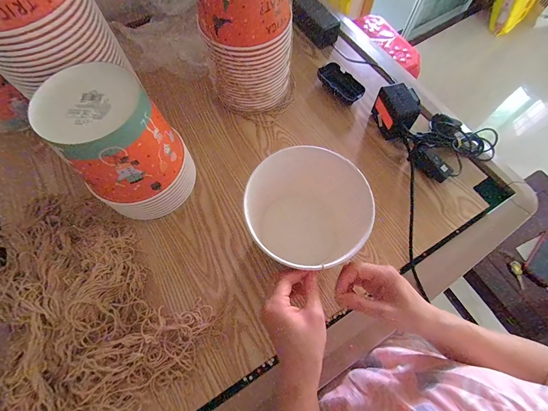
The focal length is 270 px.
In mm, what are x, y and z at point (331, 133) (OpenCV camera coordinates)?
(114, -145, 543)

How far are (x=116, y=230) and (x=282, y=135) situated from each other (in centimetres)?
34.6

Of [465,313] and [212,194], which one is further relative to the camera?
[465,313]

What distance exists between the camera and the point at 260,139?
0.543 meters

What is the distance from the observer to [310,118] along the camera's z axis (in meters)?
0.560

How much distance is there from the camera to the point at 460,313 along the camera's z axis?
0.946m

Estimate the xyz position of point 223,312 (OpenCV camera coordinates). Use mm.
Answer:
(-78, 164, 413)

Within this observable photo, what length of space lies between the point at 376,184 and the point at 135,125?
0.406 metres

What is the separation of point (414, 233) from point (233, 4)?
0.455 m

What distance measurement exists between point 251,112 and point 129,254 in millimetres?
355

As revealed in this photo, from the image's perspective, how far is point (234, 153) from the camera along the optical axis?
1.741 feet

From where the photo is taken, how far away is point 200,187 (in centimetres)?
49.9

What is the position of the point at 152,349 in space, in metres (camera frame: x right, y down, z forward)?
(-0.168, 0.200, 0.376)

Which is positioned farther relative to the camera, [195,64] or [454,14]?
[454,14]

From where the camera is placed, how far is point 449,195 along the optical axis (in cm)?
49.2

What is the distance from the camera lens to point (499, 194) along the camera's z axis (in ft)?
1.633

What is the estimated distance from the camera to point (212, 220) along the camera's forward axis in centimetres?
47.4

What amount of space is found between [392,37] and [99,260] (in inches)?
41.59

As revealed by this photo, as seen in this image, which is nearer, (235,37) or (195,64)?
(235,37)

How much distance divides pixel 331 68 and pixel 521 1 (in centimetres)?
205.0

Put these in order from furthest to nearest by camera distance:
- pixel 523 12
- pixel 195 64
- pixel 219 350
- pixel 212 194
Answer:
pixel 523 12 > pixel 195 64 > pixel 212 194 > pixel 219 350

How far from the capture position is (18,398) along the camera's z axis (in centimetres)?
33.0

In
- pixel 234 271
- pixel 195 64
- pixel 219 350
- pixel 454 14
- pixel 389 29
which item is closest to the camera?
pixel 219 350
